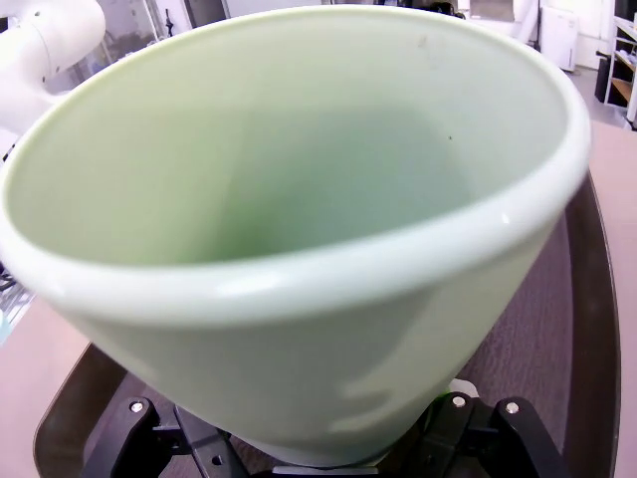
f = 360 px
**Please determine how far apart the surface at <116, 214> and the surface at <464, 71> are. Answer in mm.**
The distance is about 101 millimeters.

**What is the Euclidean distance between the surface at <417, 150> and the surface at <259, 155> (mm)?**
~52 millimeters

**Check which of the surface at <259, 155> and the surface at <152, 306> is farther from the camera.**
That would be the surface at <259, 155>.

**Which is closest to the camera between the surface at <417, 150> and the surface at <464, 71>?**
Should be the surface at <464, 71>.

**How much distance separates the camera from the surface at <116, 214> (mm)?**
The depth is 86 millimeters.

